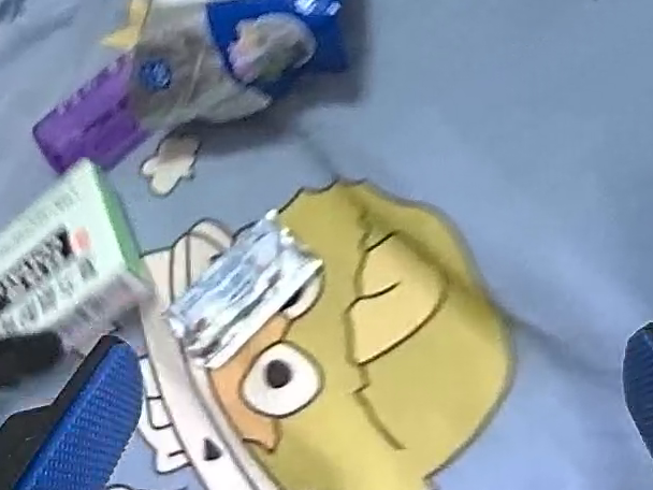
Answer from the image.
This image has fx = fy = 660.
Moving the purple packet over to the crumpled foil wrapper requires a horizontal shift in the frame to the right.
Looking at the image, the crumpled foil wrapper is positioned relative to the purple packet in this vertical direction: down.
